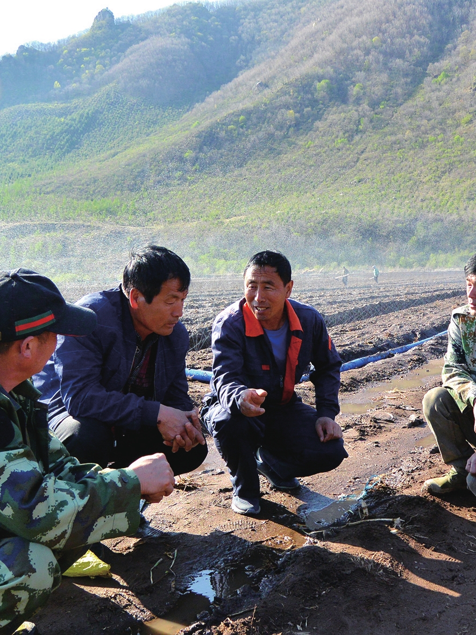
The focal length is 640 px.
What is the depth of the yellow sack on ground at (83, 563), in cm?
294.3
